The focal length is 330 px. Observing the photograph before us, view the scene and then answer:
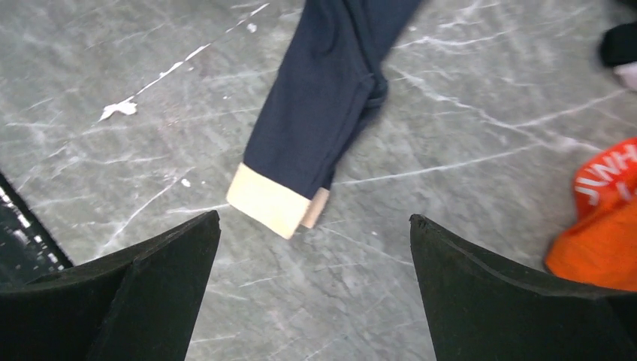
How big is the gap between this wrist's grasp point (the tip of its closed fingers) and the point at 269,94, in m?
0.143

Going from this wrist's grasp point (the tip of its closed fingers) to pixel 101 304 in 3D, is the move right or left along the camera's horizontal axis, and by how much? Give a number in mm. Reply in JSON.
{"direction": "left", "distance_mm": 44}

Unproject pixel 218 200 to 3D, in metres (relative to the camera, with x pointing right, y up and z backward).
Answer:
(-0.094, -0.019, -0.287)

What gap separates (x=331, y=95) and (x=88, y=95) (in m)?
0.208

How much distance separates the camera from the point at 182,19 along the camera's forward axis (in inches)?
10.38

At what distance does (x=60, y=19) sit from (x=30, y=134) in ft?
0.331

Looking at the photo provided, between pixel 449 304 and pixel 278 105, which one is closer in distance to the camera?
pixel 449 304

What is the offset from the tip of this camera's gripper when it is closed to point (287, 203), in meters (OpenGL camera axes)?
(-0.023, 0.000, -0.105)

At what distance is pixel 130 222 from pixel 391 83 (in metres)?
0.260

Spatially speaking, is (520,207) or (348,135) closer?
(348,135)

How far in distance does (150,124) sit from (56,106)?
0.082 meters

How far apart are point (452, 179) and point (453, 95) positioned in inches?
2.81

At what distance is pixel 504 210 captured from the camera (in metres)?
0.287

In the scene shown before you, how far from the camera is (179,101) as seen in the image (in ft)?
0.899

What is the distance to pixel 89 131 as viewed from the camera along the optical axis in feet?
0.914

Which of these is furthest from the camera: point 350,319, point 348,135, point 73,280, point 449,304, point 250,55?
point 350,319

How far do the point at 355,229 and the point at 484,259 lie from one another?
0.668ft

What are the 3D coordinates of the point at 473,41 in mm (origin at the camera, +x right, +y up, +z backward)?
(122, 112, -265)

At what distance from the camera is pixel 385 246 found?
29.3 centimetres

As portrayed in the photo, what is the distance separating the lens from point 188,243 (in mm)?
117

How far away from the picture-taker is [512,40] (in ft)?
0.867

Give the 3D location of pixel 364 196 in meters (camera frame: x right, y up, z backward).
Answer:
(0.035, -0.015, -0.286)

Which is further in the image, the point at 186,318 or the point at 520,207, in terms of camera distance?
the point at 520,207

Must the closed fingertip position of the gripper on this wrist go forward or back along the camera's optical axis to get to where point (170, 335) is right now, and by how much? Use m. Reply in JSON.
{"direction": "back", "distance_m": 0.046}

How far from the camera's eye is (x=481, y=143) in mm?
278

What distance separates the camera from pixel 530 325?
6.1 cm

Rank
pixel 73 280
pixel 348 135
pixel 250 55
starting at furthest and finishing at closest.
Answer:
pixel 250 55
pixel 348 135
pixel 73 280
